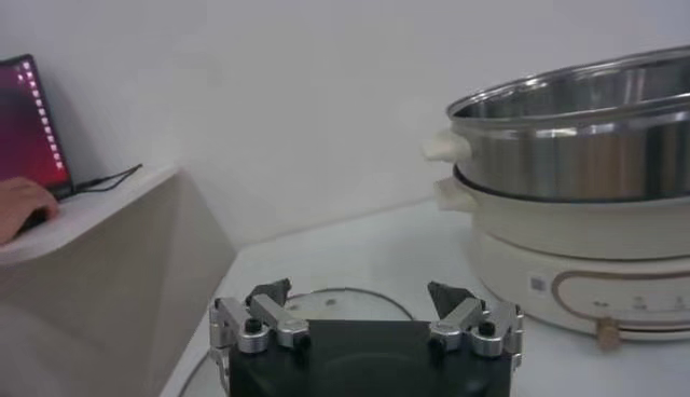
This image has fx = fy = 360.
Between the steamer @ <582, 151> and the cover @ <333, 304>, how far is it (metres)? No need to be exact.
Approximately 0.36 metres.
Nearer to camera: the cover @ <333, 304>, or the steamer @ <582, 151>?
The steamer.
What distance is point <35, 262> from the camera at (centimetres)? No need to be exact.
Approximately 77 centimetres.
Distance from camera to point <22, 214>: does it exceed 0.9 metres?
No.
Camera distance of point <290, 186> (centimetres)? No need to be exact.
Approximately 72 centimetres.
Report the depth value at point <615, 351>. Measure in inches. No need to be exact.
Approximately 13 inches.
